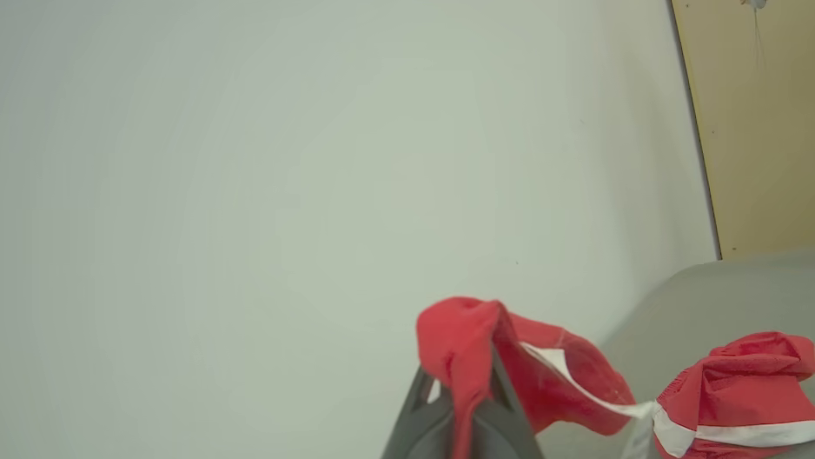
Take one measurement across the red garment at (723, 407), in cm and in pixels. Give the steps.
Real span ≈ 17.3 cm
Edge pixels: (654, 431), (798, 382)
Apparent span = √((798 − 654)² + (431 − 382)²) = 152 px
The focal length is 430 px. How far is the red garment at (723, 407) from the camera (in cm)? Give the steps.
Distance = focal length × real span / apparent span = 430 × 17.3 / 152 = 48.9 cm
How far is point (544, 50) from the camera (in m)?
0.86
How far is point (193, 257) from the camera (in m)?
0.43
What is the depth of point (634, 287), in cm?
108.7
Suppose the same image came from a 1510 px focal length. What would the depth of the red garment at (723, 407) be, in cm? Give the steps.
Distance = focal length × real span / apparent span = 1510 × 17.3 / 152 = 171.9 cm
